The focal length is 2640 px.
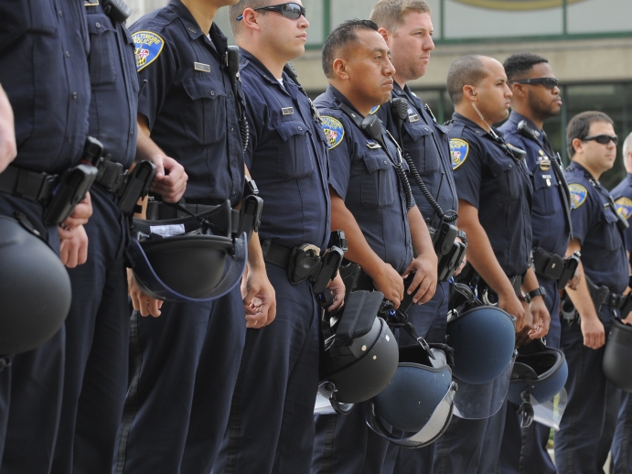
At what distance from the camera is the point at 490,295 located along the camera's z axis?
12708mm

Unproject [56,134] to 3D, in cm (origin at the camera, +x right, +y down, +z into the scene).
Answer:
(-66, -26, 673)

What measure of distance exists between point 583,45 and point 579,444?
22.0 meters

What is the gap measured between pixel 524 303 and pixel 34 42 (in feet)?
21.5

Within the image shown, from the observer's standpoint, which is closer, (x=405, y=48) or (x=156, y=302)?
(x=156, y=302)

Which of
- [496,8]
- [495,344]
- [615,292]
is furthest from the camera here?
[496,8]

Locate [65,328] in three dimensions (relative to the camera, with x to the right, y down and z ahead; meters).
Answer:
(-0.68, 0.25, 7.16)

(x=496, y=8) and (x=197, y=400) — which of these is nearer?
(x=197, y=400)

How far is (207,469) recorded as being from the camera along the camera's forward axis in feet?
27.4

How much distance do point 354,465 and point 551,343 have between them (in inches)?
139

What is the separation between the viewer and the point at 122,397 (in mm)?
7575

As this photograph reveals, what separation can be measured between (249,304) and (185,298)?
1191mm

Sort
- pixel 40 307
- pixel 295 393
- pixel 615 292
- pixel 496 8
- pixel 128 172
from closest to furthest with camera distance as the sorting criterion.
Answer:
pixel 40 307 < pixel 128 172 < pixel 295 393 < pixel 615 292 < pixel 496 8

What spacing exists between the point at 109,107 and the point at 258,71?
8.32 ft

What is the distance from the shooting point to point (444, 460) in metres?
12.1

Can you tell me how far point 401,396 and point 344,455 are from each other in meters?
0.48

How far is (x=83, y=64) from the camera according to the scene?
277 inches

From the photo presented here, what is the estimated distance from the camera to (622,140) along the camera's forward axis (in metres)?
35.6

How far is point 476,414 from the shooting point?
1176cm

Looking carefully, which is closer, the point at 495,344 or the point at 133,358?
the point at 133,358

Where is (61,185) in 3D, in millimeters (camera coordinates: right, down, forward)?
(-645, -131, 6688)

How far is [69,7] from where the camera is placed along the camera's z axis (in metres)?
7.13

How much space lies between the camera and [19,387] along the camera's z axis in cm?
673
